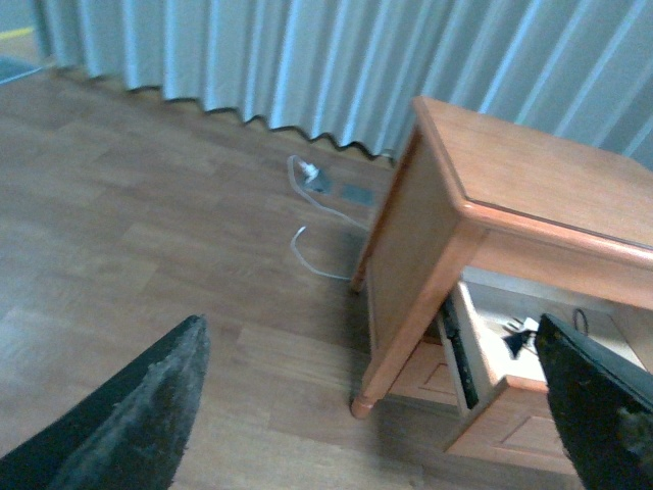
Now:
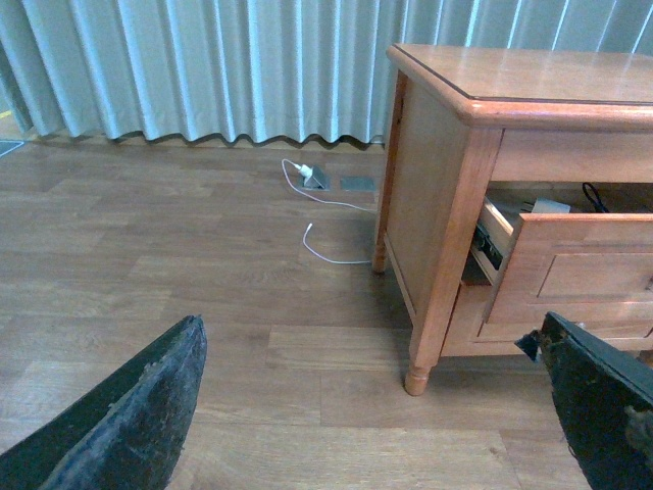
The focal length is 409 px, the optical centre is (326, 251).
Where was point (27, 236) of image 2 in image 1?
[27, 175]
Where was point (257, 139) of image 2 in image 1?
[271, 124]
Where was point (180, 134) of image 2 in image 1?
[197, 100]
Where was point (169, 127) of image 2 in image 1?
[189, 90]
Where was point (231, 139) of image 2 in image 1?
[246, 118]
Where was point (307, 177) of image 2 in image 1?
[311, 177]
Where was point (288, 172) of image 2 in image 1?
[294, 167]
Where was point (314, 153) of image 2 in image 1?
[323, 153]
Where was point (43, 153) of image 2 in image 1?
[57, 86]
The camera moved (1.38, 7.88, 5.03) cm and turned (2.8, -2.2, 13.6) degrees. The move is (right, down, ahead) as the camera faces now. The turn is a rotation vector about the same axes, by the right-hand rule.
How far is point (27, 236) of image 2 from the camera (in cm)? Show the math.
Same point in image 1: (27, 175)
Lens distortion: small
Corrected for the turn = (27, 175) rotated by (-2.8, 2.2, -13.6) degrees = (45, 265)
Parallax in y = 265 − 236 = 29 px
Pixels from centre = 265 − 251 = 14 px
Depth = (focal length × move down − pixels from centre × move ahead) ÷ parallax = (409 × 7.88 − 14 × 5.03) ÷ 29 = (3222.92 − 70.42) ÷ 29 = 3152.5 ÷ 29 = 108.7 cm
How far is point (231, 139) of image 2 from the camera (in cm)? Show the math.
Same point in image 1: (246, 118)
Lens distortion: small
Corrected for the turn = (246, 118) rotated by (-2.8, 2.2, -13.6) degrees = (237, 161)
Parallax in y = 161 − 139 = 22 px
Pixels from centre = 161 − 251 = -90 px
Depth = (focal length × move down − pixels from centre × move ahead) ÷ parallax = (409 × 7.88 − (-90) × 5.03) ÷ 22 = (3222.92 − (-452.7)) ÷ 22 = 3675.62 ÷ 22 = 167.1 cm
